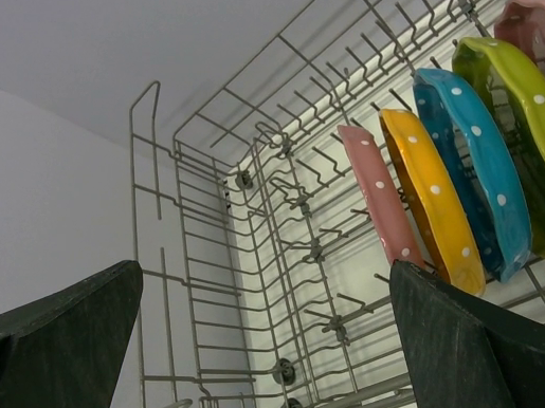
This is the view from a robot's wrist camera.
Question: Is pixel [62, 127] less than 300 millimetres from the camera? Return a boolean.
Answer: false

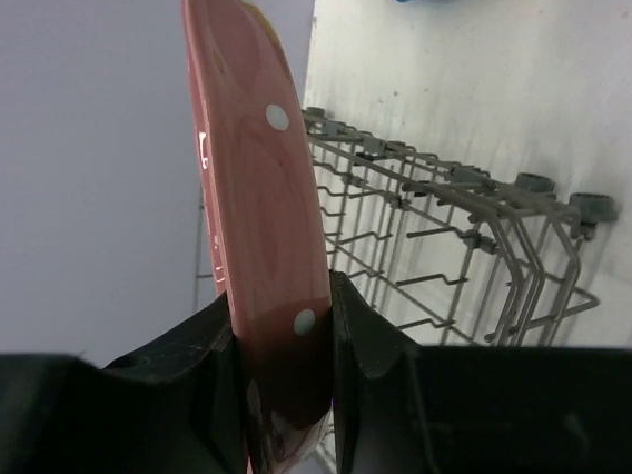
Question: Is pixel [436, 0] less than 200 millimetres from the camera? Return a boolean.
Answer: false

